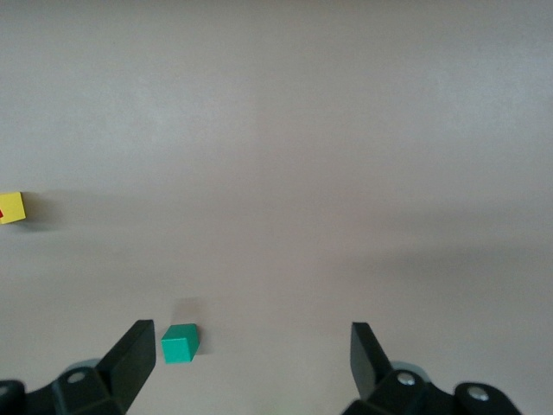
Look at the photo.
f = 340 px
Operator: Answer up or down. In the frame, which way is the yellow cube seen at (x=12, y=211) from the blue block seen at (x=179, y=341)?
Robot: Up.
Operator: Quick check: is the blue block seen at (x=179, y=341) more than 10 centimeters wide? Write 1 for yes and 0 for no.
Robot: 0
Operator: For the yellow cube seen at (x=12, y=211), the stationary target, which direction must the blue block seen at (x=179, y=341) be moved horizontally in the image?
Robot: Left.
